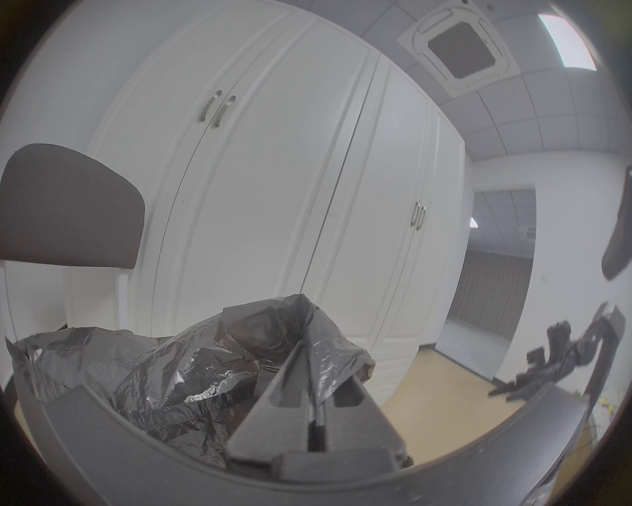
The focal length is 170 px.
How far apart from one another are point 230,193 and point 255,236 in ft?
0.419

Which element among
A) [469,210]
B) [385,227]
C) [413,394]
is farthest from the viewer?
[469,210]

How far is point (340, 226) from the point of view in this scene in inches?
20.30

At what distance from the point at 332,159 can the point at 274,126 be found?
0.195 meters

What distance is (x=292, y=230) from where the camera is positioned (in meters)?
0.461

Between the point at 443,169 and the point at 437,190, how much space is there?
14.9 cm

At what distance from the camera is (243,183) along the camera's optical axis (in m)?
0.396

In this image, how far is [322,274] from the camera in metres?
0.514

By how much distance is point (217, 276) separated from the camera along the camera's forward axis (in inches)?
15.80

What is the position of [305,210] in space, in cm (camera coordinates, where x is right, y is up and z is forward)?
(-2.8, 11.9, 46.8)

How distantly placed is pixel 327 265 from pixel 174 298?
1.458ft

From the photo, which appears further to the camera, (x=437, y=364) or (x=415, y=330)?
(x=437, y=364)

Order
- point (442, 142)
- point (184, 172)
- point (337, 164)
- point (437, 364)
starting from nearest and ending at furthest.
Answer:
point (184, 172)
point (337, 164)
point (442, 142)
point (437, 364)

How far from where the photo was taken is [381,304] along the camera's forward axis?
0.632 m

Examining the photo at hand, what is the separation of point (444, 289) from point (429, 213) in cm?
167.5

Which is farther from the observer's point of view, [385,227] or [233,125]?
[385,227]

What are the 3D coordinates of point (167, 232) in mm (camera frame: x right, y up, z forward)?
(-369, 51, 340)

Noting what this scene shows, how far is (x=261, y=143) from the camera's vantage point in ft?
1.296

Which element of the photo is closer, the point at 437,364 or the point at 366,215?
the point at 366,215

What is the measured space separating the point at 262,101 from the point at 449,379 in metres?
2.420

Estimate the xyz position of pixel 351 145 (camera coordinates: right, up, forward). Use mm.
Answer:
(116, 353, 493)

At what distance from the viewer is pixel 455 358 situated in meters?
1.673

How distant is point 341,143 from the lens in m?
0.480
